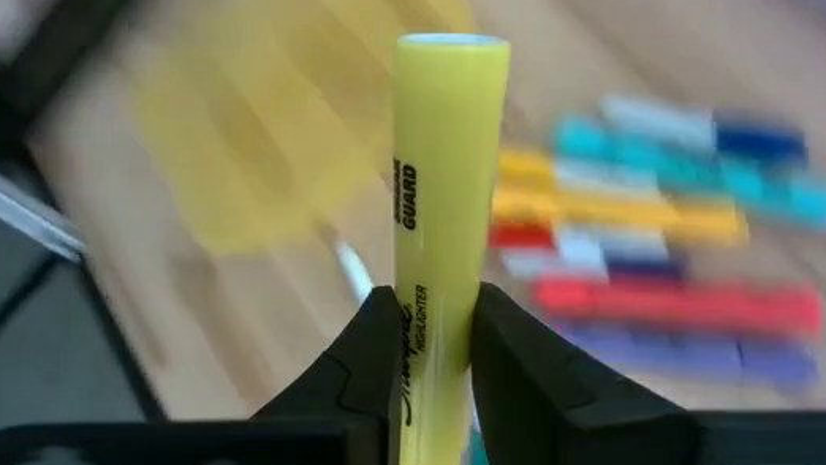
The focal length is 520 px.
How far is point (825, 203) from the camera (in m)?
0.224
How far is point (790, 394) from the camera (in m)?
0.228
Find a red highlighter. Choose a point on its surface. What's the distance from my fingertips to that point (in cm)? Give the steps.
Where the fingertips would meet: pixel (443, 314), depth ≈ 10.9 cm
Red highlighter: pixel (722, 307), depth ≈ 23.0 cm
Forward = object depth - fingertip depth = 23.0 - 10.9 = 12.1 cm
Right of the fingertips ≈ 13.7 cm
Down from the fingertips ≈ 1.8 cm
Straight-line distance = sqrt(forward^2 + right^2 + down^2) = sqrt(12.1^2 + 13.7^2 + 1.8^2) = 18.4 cm
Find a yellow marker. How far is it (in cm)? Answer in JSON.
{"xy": [451, 68], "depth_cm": 7.4}
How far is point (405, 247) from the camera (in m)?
0.089
